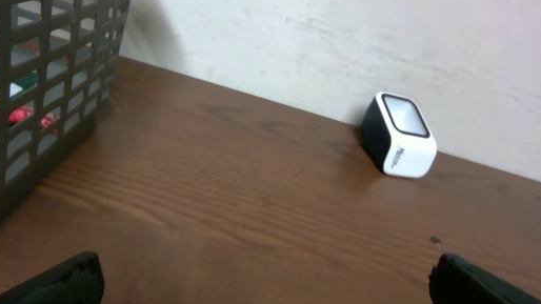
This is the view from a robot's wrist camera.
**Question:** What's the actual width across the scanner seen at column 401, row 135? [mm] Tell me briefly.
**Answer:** Best guess: 103 millimeters.

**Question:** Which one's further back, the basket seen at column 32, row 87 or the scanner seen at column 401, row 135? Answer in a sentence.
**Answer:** The scanner is more distant.

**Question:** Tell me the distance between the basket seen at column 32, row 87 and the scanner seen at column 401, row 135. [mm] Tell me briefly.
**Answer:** Roughly 451 millimeters.

